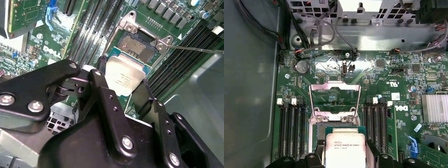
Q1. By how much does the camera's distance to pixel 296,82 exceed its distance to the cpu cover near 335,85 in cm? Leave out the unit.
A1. 5.2

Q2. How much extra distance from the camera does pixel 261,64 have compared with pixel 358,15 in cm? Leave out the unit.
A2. 2.4

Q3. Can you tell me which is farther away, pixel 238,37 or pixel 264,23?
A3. pixel 264,23

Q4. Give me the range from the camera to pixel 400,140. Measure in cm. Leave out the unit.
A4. 20.5

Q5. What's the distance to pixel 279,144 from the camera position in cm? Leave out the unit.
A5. 20.0

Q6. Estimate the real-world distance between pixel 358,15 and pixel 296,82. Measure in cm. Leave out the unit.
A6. 13.0

